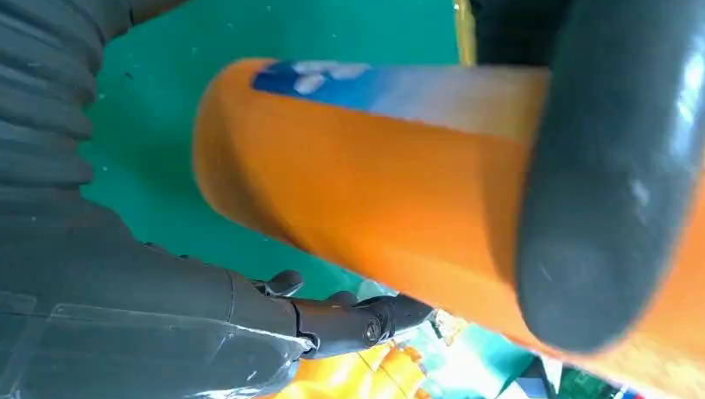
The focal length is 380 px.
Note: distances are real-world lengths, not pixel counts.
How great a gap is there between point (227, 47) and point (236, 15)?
0.053ft

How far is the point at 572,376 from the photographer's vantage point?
1.975 metres

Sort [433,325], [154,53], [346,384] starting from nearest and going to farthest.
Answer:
[154,53], [346,384], [433,325]

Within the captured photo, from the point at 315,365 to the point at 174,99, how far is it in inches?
8.40

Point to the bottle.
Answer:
(371,191)

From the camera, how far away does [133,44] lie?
0.559ft

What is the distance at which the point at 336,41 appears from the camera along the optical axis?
0.755 ft

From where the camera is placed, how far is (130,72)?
17.4 cm

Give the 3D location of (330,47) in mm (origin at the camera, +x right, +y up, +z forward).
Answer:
(-14, 94, 230)

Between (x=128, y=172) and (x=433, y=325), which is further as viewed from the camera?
(x=433, y=325)

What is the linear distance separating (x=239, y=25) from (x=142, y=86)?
58 mm

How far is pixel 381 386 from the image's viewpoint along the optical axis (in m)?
0.336

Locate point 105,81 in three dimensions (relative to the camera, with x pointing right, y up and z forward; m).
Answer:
(-0.113, 0.054, 0.169)

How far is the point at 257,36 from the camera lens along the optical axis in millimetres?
202

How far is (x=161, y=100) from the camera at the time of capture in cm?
18.6

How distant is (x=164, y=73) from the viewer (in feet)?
0.598

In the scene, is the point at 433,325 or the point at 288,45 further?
the point at 433,325
